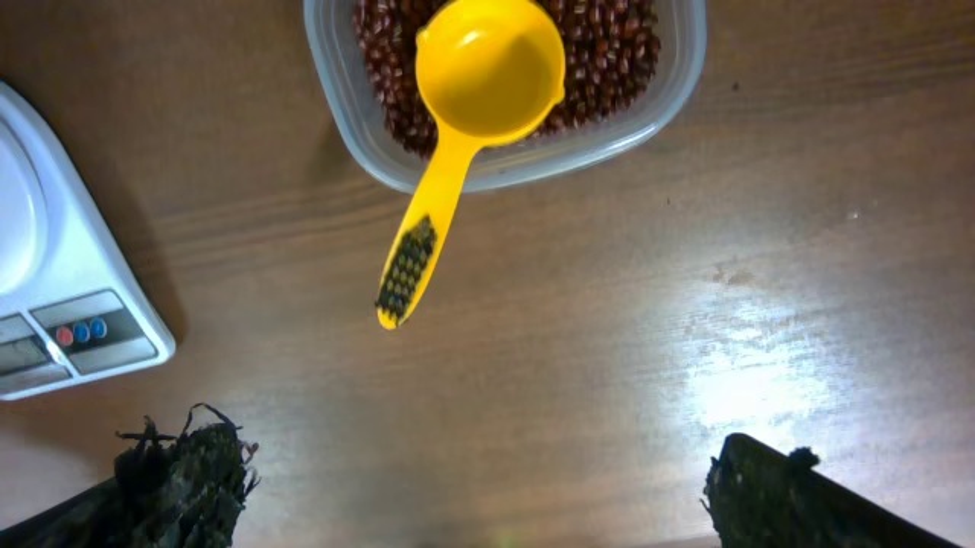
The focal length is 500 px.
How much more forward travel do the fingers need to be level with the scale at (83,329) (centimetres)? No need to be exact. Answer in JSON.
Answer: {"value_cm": 21}
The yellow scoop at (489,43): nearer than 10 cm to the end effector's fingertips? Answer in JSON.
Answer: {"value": false}
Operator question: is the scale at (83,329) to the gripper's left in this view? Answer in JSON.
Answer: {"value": true}
